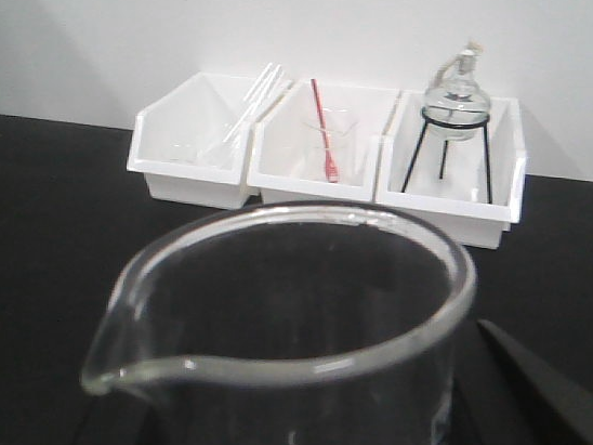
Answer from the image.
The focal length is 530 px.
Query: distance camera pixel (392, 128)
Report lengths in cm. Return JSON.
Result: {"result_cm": 63.5}
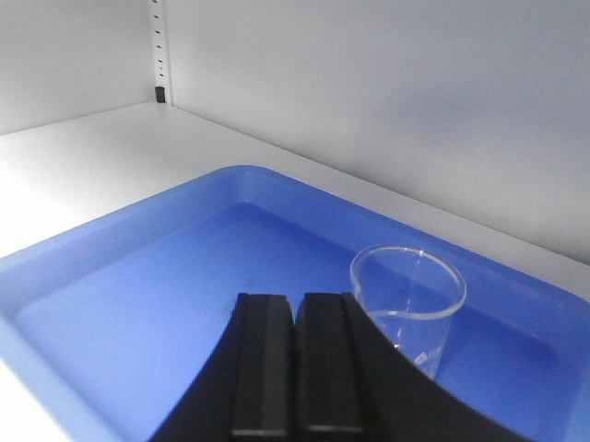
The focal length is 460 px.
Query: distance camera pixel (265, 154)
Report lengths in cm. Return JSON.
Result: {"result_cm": 55.2}
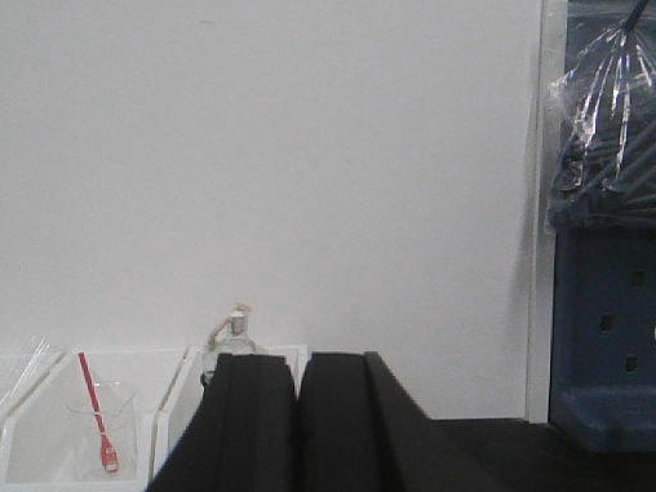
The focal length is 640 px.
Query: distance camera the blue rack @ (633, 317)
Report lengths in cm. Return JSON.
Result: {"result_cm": 81.7}
